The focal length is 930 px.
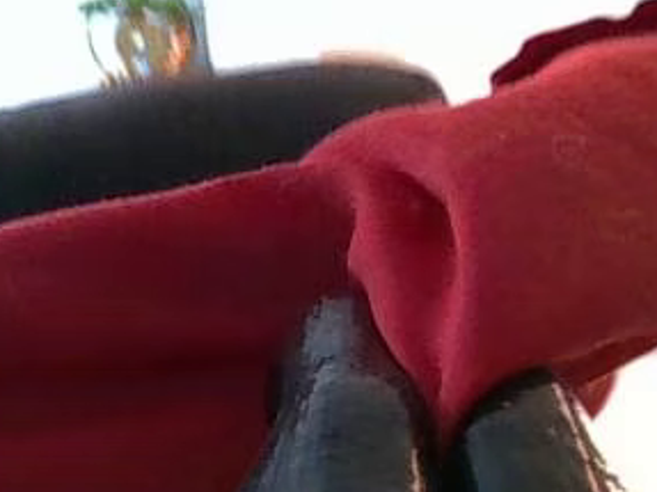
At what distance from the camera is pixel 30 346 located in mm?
94

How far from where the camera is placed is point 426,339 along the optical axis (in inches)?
2.94

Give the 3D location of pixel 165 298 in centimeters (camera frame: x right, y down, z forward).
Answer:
(-1.8, 0.6, 10.0)

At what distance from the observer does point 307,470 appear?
60mm

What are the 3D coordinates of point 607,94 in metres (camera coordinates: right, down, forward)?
(0.029, -0.016, 0.099)

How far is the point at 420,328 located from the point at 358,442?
0.65 inches

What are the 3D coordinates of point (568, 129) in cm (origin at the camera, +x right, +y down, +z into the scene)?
(2.3, -1.1, 9.1)

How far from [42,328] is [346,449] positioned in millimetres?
46

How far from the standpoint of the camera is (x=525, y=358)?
0.234 ft

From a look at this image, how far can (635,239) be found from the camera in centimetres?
8.6

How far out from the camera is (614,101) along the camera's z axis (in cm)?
9.8

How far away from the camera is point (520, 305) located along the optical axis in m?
0.074

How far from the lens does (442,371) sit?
0.232 ft

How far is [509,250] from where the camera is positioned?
7.6cm
